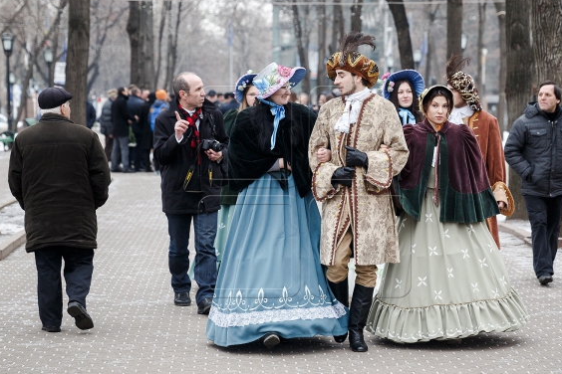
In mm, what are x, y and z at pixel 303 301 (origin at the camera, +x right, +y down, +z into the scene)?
(146, 751, 7316)

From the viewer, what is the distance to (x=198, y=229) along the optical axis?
890 centimetres

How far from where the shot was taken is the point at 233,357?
7222 millimetres

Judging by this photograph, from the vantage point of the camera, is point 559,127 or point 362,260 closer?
point 362,260

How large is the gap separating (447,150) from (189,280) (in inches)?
109

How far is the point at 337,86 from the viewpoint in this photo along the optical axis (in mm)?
7337

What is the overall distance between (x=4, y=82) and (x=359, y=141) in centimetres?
6514

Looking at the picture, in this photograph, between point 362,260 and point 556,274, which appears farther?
point 556,274

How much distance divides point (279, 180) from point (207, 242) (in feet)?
5.09

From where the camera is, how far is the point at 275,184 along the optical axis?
754 cm

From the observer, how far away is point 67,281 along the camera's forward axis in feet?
26.8

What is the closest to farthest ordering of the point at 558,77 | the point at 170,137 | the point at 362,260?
1. the point at 362,260
2. the point at 170,137
3. the point at 558,77

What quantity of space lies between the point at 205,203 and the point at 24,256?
13.0ft

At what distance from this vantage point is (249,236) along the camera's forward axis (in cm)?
745

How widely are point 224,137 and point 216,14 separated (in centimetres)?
3726

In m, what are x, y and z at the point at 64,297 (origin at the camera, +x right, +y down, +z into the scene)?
(-1.84, 0.94, 9.55)

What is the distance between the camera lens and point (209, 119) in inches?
352

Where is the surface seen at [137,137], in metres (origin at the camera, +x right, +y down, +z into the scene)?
(-3.15, -1.08, 24.61)

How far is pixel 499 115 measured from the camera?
34.5 m

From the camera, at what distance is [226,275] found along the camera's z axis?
751cm

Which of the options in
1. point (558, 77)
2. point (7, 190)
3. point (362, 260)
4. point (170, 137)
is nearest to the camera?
point (362, 260)

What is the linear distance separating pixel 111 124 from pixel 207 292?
16.3 metres

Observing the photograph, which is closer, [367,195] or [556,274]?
[367,195]
